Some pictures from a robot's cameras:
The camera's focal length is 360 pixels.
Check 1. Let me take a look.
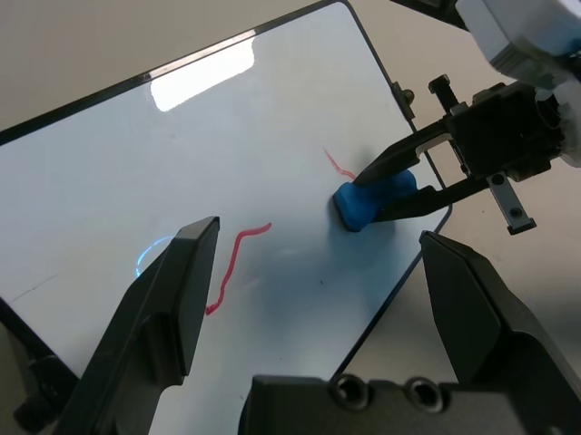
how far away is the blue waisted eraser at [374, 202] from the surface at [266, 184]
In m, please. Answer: About 0.075 m, straight-line.
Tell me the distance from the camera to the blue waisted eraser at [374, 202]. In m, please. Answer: 0.228 m, roughly.
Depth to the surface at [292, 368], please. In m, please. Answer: Looks like 0.191 m.
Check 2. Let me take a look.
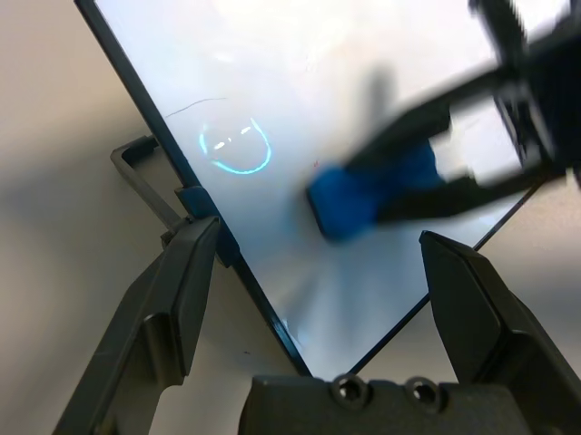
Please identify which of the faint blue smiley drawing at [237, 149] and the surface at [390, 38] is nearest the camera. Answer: The faint blue smiley drawing at [237, 149] is nearer.
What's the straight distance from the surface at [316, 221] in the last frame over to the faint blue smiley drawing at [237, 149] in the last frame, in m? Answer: roughly 0.054 m
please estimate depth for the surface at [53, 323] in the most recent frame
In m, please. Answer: Around 0.179 m.
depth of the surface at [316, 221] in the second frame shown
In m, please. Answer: 0.174 m, roughly.
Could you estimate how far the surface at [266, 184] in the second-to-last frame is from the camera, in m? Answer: 0.193 m.
